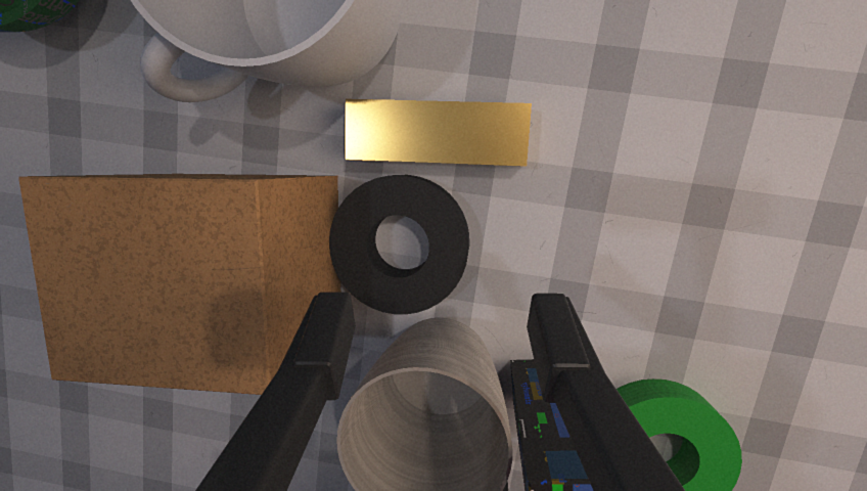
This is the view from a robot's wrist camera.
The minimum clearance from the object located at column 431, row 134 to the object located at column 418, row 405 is 81 mm.
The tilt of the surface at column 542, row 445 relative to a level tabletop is 90 deg.
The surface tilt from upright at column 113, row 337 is 90 deg.
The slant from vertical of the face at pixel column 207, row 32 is 4 deg.
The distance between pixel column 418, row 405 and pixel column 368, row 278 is 82 mm.
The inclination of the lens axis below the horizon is 78 deg.
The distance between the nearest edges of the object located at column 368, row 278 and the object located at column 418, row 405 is 7 mm.
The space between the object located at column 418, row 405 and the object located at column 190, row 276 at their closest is 27 mm.
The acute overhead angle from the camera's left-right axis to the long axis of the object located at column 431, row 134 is 2 deg.
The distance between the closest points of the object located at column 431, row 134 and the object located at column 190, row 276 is 13 mm.
